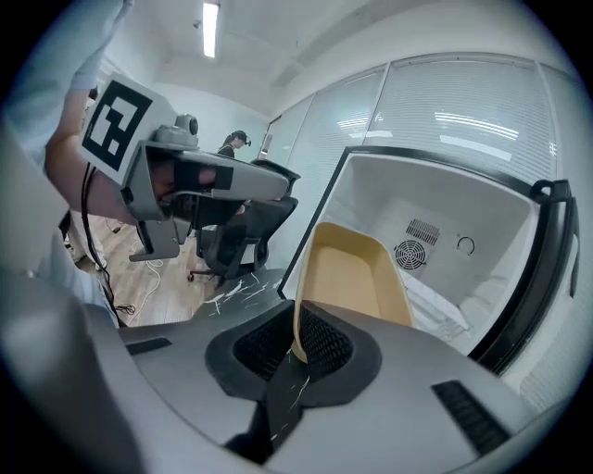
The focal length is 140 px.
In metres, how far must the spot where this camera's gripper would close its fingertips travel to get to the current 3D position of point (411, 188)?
0.362

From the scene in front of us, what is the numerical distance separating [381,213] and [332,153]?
89.5cm

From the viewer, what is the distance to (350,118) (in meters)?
0.919

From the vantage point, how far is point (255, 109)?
9.308ft

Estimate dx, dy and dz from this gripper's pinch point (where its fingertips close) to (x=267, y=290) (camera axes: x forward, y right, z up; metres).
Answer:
(0.396, -0.108, -0.156)

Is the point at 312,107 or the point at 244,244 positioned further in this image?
the point at 312,107

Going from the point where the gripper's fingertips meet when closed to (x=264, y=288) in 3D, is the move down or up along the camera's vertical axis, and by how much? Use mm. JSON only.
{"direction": "down", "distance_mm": 150}

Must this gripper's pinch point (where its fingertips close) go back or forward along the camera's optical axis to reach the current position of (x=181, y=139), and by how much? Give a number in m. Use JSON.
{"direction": "back", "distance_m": 0.020}

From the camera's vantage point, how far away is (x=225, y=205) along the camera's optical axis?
0.156 metres

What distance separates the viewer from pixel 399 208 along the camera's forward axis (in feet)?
1.227

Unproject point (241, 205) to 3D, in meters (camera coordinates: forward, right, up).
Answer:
(0.166, -0.070, 0.036)

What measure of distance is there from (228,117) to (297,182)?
3.167 m

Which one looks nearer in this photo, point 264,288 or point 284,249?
point 264,288

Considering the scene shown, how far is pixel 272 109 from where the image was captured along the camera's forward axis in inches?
117.49

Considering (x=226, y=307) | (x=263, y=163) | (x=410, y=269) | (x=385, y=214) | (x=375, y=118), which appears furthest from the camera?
(x=375, y=118)

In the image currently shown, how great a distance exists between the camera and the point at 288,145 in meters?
1.805

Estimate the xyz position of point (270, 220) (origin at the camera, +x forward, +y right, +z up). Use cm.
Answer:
(95.7, -19.2, 9.8)

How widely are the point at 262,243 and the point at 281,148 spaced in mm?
1711

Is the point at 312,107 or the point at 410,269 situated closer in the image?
the point at 410,269

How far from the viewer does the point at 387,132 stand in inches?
26.32

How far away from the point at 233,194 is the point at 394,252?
435 mm

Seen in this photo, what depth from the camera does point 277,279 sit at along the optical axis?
1.917ft

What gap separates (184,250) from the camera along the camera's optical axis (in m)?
1.669

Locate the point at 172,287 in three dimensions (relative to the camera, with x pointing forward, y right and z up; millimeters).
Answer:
(1134, -1309, -552)

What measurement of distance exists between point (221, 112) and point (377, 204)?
4.193 m

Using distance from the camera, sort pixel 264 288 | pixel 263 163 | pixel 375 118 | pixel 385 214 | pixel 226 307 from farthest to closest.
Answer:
1. pixel 375 118
2. pixel 263 163
3. pixel 264 288
4. pixel 385 214
5. pixel 226 307

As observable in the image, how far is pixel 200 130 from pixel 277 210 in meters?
3.625
